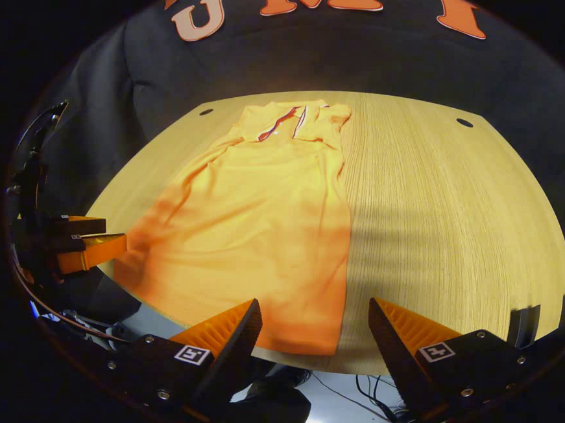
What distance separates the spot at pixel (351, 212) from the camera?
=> 22.7 cm
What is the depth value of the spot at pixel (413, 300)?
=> 14.6 cm
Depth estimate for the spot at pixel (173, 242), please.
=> 24.3 cm
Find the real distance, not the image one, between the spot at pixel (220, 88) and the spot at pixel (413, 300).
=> 84.4 cm
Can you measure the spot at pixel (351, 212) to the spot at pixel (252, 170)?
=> 16.5 cm
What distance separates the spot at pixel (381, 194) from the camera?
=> 23.7 cm
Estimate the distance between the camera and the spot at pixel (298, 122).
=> 40.6 cm
